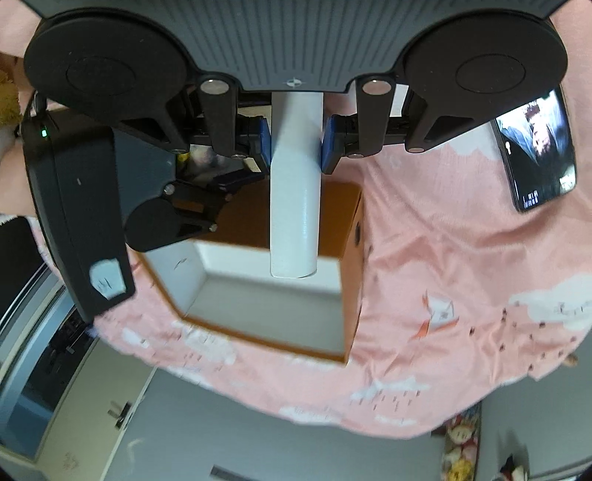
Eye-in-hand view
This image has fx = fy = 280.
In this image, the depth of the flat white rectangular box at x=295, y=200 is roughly 144 mm.
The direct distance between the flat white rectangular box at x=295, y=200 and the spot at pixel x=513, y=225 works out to 199 mm.
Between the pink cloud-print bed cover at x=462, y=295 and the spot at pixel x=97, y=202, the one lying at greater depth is the pink cloud-print bed cover at x=462, y=295.
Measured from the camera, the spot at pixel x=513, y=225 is 188 mm away.
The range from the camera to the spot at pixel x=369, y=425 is 894 mm.
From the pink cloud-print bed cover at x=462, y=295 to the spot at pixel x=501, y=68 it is 337 mm.
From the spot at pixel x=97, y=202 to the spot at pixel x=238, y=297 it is 403 mm.
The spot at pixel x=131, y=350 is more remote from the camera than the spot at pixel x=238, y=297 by 635 mm.
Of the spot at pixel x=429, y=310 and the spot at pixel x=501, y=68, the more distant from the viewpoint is the spot at pixel x=429, y=310.
